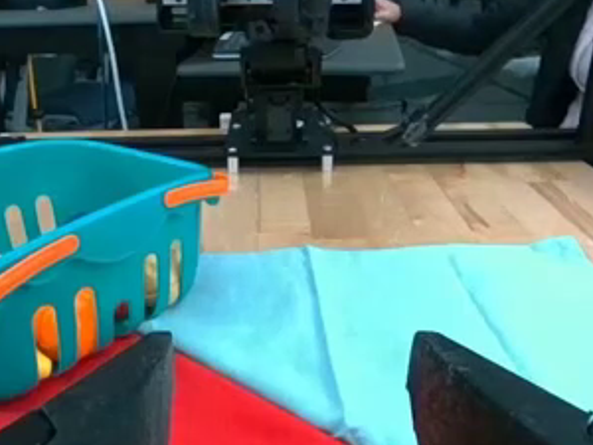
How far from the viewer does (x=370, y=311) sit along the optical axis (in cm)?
44.0

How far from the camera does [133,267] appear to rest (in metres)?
0.374

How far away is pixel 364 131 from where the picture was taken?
0.773 metres

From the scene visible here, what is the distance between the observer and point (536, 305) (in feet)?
1.487

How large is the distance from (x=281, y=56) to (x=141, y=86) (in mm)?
418

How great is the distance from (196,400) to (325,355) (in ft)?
0.284

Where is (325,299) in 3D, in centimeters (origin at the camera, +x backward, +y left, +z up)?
(-45.2, -1.9, -5.4)

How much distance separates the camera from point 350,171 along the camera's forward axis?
28.72 inches

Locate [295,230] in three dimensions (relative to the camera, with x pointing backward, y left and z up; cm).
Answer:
(-57.3, 0.2, -0.8)

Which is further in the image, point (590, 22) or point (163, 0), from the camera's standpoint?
point (590, 22)

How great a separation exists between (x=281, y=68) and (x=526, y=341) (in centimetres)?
40.4

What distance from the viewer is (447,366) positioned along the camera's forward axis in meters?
0.090

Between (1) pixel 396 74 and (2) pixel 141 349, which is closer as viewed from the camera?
(2) pixel 141 349

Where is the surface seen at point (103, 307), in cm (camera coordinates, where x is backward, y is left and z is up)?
(-36.6, 11.4, -5.0)

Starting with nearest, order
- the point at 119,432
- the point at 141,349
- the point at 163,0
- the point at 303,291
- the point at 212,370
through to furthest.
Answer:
the point at 119,432
the point at 141,349
the point at 212,370
the point at 303,291
the point at 163,0

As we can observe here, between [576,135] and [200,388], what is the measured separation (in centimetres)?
59.4

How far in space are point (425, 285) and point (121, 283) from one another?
0.222 meters

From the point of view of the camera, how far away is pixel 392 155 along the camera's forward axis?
749mm

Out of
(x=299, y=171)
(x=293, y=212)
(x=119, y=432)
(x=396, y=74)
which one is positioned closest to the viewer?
(x=119, y=432)

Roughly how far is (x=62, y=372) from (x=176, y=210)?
118 mm

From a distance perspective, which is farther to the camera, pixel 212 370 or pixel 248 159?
pixel 248 159

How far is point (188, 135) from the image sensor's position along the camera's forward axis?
0.830 meters

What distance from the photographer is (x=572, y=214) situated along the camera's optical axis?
61.6cm
